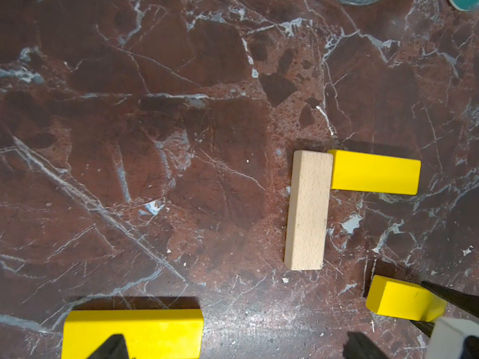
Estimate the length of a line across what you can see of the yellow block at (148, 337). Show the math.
Actual size ≈ 8.9 cm
Opposite edges: (63, 339), (201, 337)
Apparent size = √((201 − 63)² + (339 − 337)²) = 138 px
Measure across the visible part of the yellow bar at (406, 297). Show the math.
Actual size ≈ 3.2 cm
Opposite edges: (402, 318), (410, 283)
Apparent size = √((410 − 402)² + (318 − 283)²) = 36 px
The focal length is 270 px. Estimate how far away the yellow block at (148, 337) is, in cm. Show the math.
Distance from the camera = focal length × actual size / apparent size = 270 × 8.9 / 138 = 17.4 cm
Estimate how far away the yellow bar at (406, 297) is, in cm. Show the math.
Distance from the camera = focal length × actual size / apparent size = 270 × 3.2 / 36 = 24.0 cm
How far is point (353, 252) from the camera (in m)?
0.246
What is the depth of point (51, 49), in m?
0.165
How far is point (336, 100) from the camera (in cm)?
22.5
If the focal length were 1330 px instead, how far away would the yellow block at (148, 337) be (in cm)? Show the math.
Distance from the camera = focal length × actual size / apparent size = 1330 × 8.9 / 138 = 85.8 cm
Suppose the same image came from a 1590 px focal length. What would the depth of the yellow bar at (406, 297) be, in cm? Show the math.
Distance from the camera = focal length × actual size / apparent size = 1590 × 3.2 / 36 = 141.3 cm
